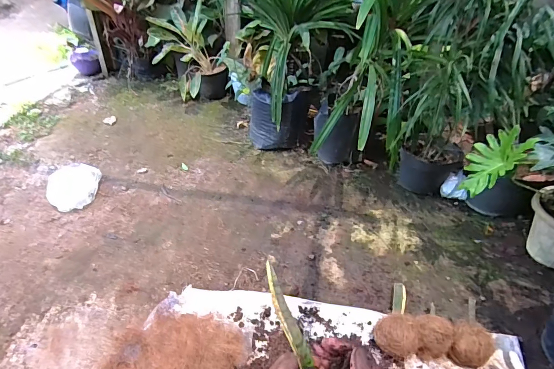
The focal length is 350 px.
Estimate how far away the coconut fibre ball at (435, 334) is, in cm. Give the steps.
Endpoints: (431, 314), (431, 359)
True span: about 11.4 cm
Span in pixels = 359 - 314 = 45 px
Distance = focal length * true span / span in pixels = 350 * 11.4 / 45 = 88.7 cm
